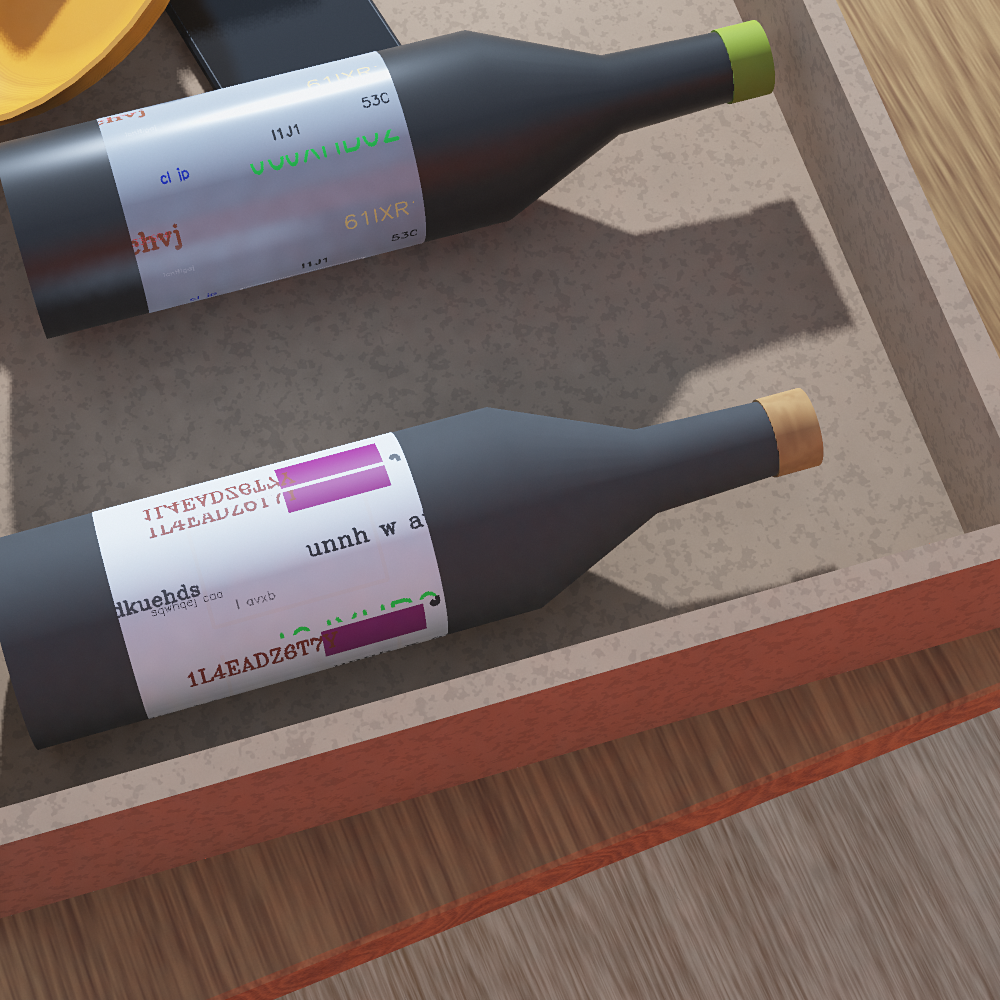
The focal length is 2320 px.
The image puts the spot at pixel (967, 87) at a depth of 97.9 centimetres.
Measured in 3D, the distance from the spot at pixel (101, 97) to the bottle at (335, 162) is 15.1 centimetres.
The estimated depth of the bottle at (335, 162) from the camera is 86.6 centimetres.
